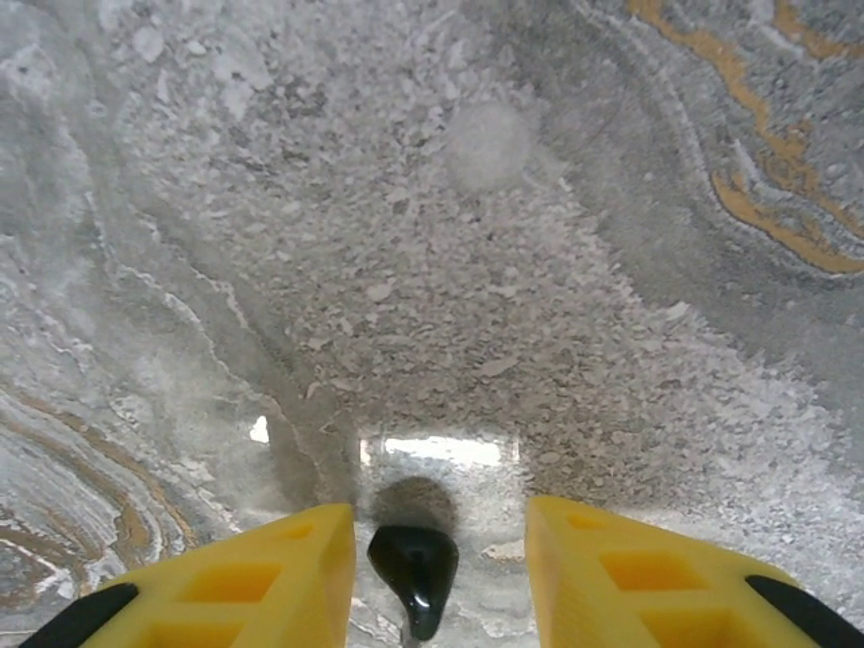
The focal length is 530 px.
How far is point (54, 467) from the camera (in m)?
0.10
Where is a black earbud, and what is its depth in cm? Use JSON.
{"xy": [412, 566], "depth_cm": 9.3}
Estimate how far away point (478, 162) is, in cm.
7.6
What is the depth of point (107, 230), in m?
0.08
